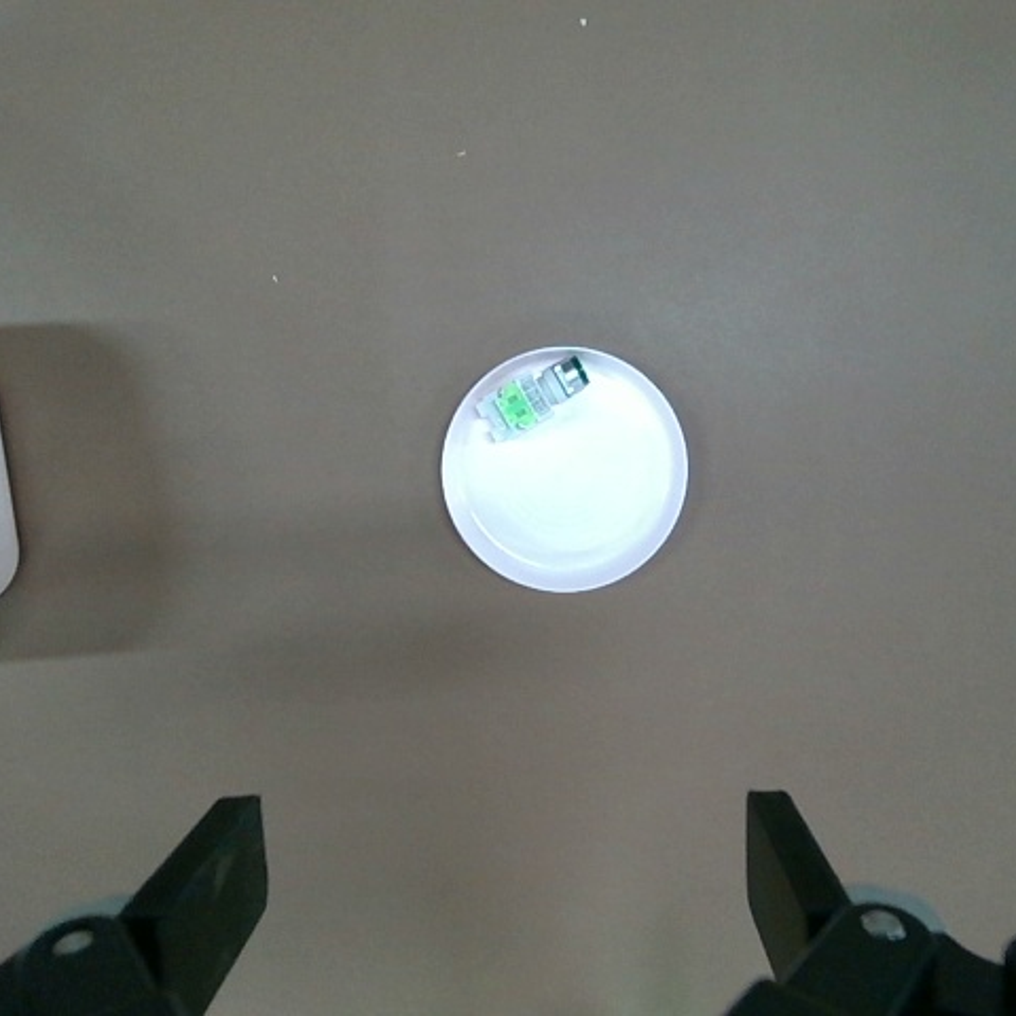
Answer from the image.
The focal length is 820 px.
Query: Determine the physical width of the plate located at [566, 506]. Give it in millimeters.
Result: 185 millimeters
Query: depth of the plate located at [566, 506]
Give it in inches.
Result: 24.9 inches
